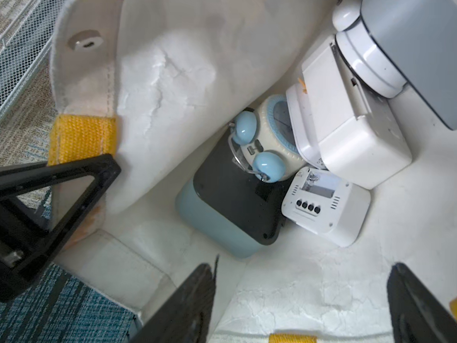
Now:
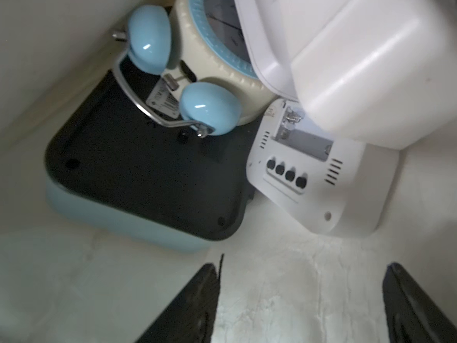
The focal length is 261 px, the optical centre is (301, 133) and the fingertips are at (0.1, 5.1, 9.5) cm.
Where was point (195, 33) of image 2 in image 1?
[268, 127]
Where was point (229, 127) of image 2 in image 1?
[277, 178]
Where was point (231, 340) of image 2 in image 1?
[267, 303]
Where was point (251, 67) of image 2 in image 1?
[294, 146]
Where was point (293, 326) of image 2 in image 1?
[305, 294]
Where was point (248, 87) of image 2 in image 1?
[290, 158]
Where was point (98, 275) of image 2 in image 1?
[194, 254]
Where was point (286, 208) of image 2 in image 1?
[306, 224]
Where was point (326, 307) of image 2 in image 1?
[325, 284]
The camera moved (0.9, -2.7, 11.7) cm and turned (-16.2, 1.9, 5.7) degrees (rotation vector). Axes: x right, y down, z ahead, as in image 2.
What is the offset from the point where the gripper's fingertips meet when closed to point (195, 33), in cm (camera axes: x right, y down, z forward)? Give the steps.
Match in image 1: (268, 127)
Lens distortion: small
Corrected for the turn = (268, 127) rotated by (16.2, -1.9, -5.7) degrees = (253, 55)
Shift in x = 253 - 195 = 58 px
Pixels from centre = 253 - 301 = -48 px
Depth = (focal length * move right - pixels from centre * move ahead) / shift = (261 * 0.9 - (-48) * 11.7) / 58 = (234.9 - (-561.6)) / 58 = 796.5 / 58 = 13.7 cm
Right of the camera: about -5.5 cm
Down from the camera: about -4.9 cm
Offset = (right, down, depth) - fingertips = (-5.5, -4.9, 13.7) - (0.1, 5.1, 9.5) = (-5.6, -10.0, 4.2) cm
If I closed now, would that point be between the fingertips? no
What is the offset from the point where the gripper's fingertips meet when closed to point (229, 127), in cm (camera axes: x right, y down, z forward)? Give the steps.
Match in image 1: (277, 178)
Lens distortion: small
Corrected for the turn = (277, 178) rotated by (16.2, -1.9, -5.7) degrees = (269, 106)
Shift in x = 269 - 229 = 40 px
Pixels from centre = 269 - 301 = -32 px
Depth = (focal length * move right - pixels from centre * move ahead) / shift = (261 * 0.9 - (-32) * 11.7) / 40 = (234.9 - (-374.4)) / 40 = 609.3 / 40 = 15.2 cm
Right of the camera = (x - centre x) * depth / focal length = (229 - 301) * 15.2 / 261 = -4.2 cm
Down from the camera = (y - centre y) * depth / focal length = (127 - 133) * 15.2 / 261 = -0.3 cm
Offset = (right, down, depth) - fingertips = (-4.2, -0.3, 15.2) - (0.1, 5.1, 9.5) = (-4.3, -5.4, 5.7) cm
If I closed now, would that point be between the fingertips? no
